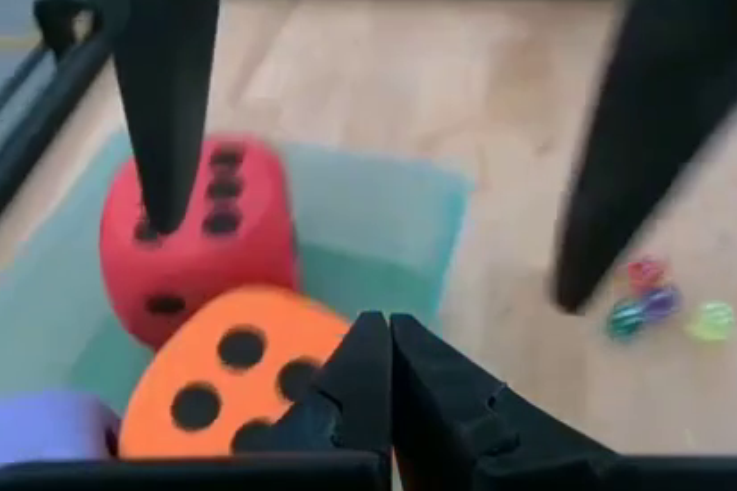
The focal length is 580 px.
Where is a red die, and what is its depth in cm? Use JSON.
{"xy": [231, 250], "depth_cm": 22.5}
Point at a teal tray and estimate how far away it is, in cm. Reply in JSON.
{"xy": [40, 340], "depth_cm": 29.7}
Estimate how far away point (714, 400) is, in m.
0.253
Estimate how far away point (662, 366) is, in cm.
26.5
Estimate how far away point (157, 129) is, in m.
0.105
